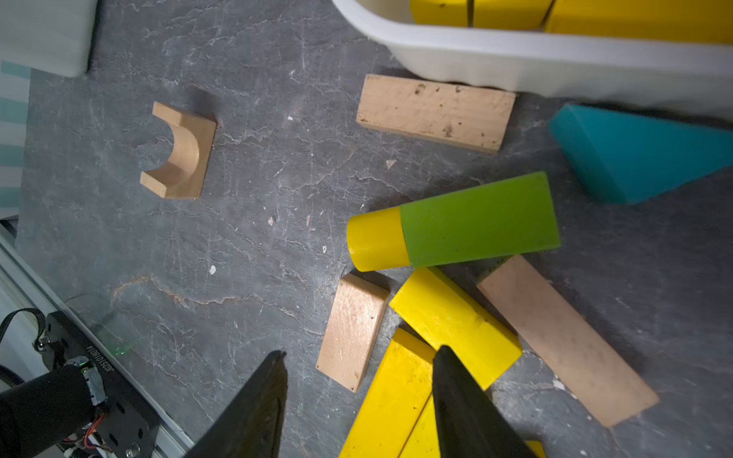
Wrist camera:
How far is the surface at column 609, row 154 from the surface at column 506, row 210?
About 3.8 cm
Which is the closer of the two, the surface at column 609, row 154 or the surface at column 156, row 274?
The surface at column 609, row 154
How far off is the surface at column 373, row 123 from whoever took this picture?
About 14.6 cm
